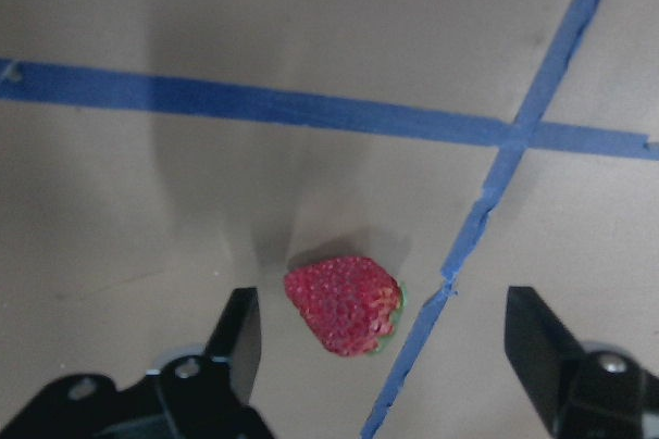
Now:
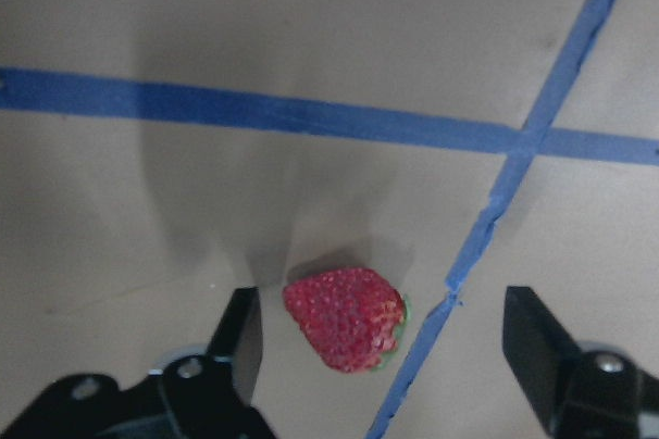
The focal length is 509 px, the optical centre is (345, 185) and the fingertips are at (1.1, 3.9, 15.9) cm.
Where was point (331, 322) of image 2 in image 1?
[330, 307]
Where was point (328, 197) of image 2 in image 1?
[328, 188]
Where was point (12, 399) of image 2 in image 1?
[21, 384]
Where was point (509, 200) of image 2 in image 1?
[502, 192]
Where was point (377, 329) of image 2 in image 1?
[375, 314]
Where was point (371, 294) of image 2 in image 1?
[369, 281]
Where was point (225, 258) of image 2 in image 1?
[229, 247]
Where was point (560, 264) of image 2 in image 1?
[553, 255]
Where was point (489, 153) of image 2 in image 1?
[482, 146]
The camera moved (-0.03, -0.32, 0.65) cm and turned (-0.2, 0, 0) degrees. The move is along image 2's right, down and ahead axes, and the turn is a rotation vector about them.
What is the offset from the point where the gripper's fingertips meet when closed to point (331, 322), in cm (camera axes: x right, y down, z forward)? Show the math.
Match in image 1: (330, 307)
Lens distortion: small
Without the rotation = (330, 307) rotated by (0.2, 0, 0) degrees = (330, 305)
Disparity in y = 305 - 322 = -17 px
Pixels from centre = 305 - 185 = 120 px
Depth = (focal length * move down - pixels from centre * move ahead) / disparity = (509 * (-0.32) - 120 * 0.65) / (-17) = (-162.88 - 78) / (-17) = -240.88 / (-17) = 14.2 cm
Right of the camera = (x - centre x) * depth / focal length = (331 - 345) * 14.2 / 509 = -0.4 cm
Down from the camera = (y - centre y) * depth / focal length = (322 - 185) * 14.2 / 509 = 3.8 cm
Offset = (right, down, depth) - fingertips = (-0.4, 3.8, 14.2) - (1.1, 3.9, 15.9) = (-1.5, -0.1, -1.7) cm
If I closed now, would that point be between the fingertips? yes
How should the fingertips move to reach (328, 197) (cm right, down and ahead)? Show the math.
Match in image 1: (328, 188)
Lens distortion: small
Without the rotation = (328, 188) rotated by (0.2, 0, 0) degrees = (328, 186)
Disparity in y = 186 - 197 = -11 px
Pixels from centre = 186 - 185 = 1 px
Depth = (focal length * move down - pixels from centre * move ahead) / disparity = (509 * (-0.32) - 1 * 0.65) / (-11) = (-162.88 - 0.65) / (-11) = -163.53 / (-11) = 14.9 cm
Right of the camera = (x - centre x) * depth / focal length = (328 - 345) * 14.9 / 509 = -0.5 cm
Down from the camera = (y - centre y) * depth / focal length = (197 - 185) * 14.9 / 509 = 0.4 cm
Offset = (right, down, depth) - fingertips = (-0.5, 0.4, 14.9) - (1.1, 3.9, 15.9) = (-1.6, -3.5, -1.0) cm
If I closed now, would that point be between the fingertips? no
